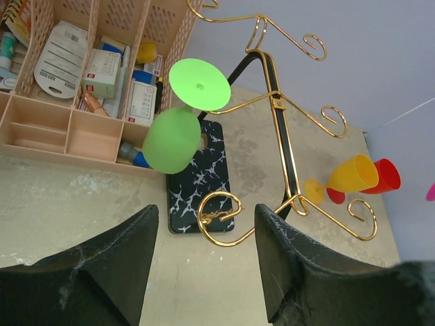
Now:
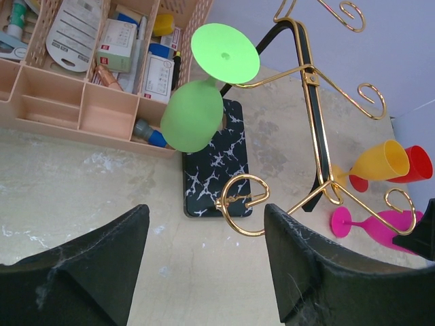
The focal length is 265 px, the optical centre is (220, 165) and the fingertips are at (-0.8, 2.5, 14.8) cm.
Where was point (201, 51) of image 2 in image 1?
[178, 82]
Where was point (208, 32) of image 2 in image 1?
[184, 66]
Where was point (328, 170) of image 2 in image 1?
[296, 185]
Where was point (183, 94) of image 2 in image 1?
[164, 119]
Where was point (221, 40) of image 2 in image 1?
[195, 73]
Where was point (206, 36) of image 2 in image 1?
[182, 70]
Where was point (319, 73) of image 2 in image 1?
[286, 98]
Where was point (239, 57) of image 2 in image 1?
[212, 87]
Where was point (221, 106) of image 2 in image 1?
[199, 130]
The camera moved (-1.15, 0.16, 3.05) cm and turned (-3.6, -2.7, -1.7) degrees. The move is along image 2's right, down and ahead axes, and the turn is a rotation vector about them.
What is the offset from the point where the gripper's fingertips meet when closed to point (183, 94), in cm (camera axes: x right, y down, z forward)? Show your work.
Match in image 1: (164, 119)
Lens distortion: small
Corrected for the turn = (164, 119) rotated by (3.6, 2.7, 1.7) degrees = (178, 101)
Disparity in y = 101 − 94 = 7 px, too small to triangulate
Depth by eye ≈ 33.3 cm
Right of the camera = (x − centre x) × depth ÷ focal length = (183 − 220) × 33.3 ÷ 265 = -4.6 cm
Down from the camera = (y − centre y) × depth ÷ focal length = (94 − 165) × 33.3 ÷ 265 = -8.9 cm
Offset = (right, down, depth) − fingertips = (-4.6, -8.9, 33.3) − (-0.8, 2.5, 14.8) = (-3.8, -11.4, 18.5) cm
If I closed now, would that point be between the fingertips? no
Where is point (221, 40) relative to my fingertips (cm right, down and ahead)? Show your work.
Match in image 1: (195, 73)
Lens distortion: small
Corrected for the turn = (195, 73) rotated by (3.6, 2.7, 1.7) degrees = (210, 54)
Disparity in y = 54 − 40 = 14 px
Pixels from centre = 54 − 165 = -111 px
Depth = (focal length × move down − pixels from centre × move ahead) ÷ disparity = (265 × 0.16 − (-111) × 3.05) ÷ 14 = (42.4 − (-338.55)) ÷ 14 = 380.95 ÷ 14 = 27.2 cm
Right of the camera = (x − centre x) × depth ÷ focal length = (221 − 220) × 27.2 ÷ 265 = 0.1 cm
Down from the camera = (y − centre y) × depth ÷ focal length = (40 − 165) × 27.2 ÷ 265 = -12.8 cm
Offset = (right, down, depth) − fingertips = (0.1, -12.8, 27.2) − (-0.8, 2.5, 14.8) = (0.9, -15.3, 12.4) cm
If I closed now, would that point be between the fingertips? no
